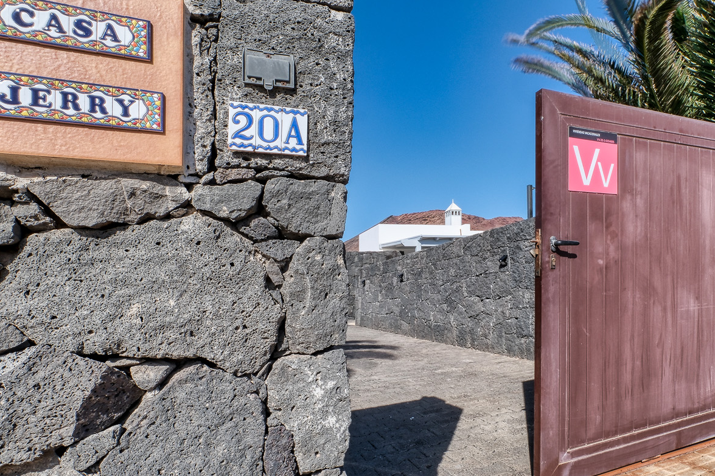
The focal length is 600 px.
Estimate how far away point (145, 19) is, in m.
1.426
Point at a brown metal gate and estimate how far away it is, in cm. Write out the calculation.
Pixel: (661, 286)
Edges: (642, 458), (680, 117)
Size in the image = √((680 - 642)² + (458 - 117)²) = 343 px
Real size ≈ 162.4 cm
Depth = focal length · real size / size in the image = 600 · 162.4 / 343 = 284.1 cm
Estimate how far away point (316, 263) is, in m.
1.568
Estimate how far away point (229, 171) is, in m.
1.501
